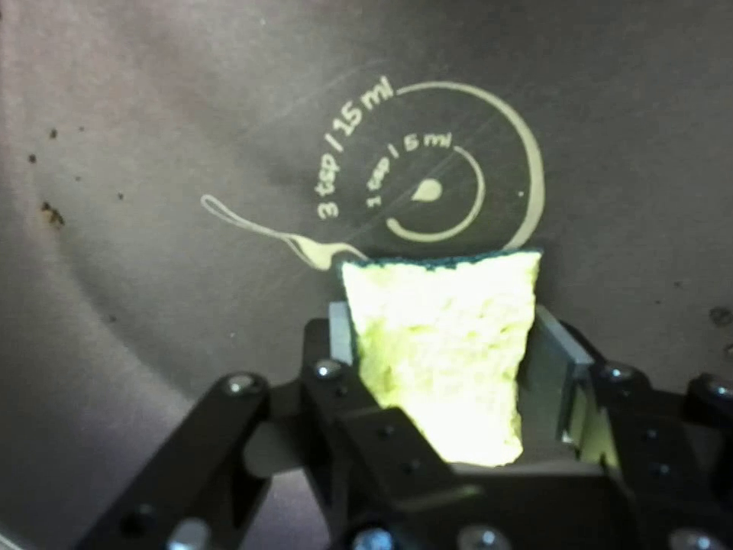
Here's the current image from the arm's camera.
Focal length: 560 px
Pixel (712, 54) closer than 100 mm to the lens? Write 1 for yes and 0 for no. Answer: 0
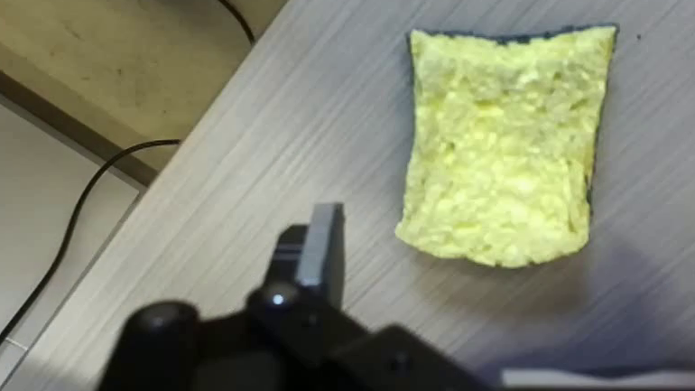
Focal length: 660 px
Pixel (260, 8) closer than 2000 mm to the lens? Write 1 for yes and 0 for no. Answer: 1
